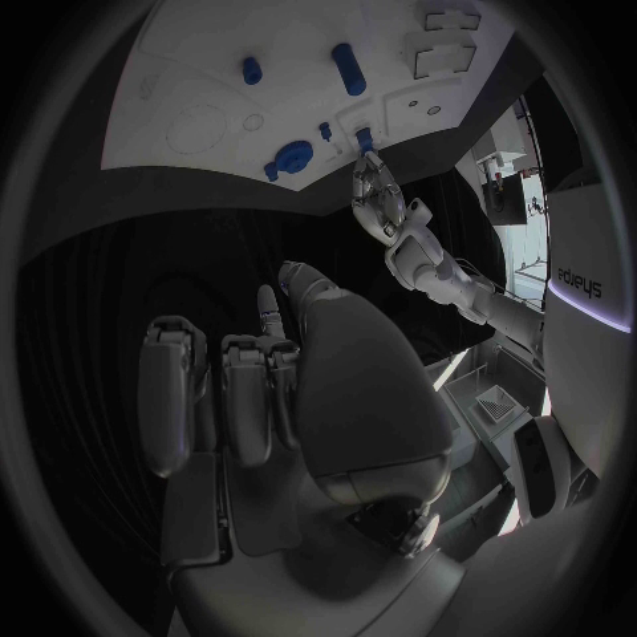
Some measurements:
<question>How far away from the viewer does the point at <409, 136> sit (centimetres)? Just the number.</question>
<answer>24.9</answer>
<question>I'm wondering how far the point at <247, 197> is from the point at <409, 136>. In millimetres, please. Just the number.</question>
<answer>343</answer>
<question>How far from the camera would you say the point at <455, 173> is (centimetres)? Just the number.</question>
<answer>100.4</answer>
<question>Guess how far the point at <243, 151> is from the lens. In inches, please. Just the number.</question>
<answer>7.4</answer>
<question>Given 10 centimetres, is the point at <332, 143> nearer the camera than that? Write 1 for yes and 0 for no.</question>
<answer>0</answer>
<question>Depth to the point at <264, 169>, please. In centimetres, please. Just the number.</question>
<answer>24.4</answer>
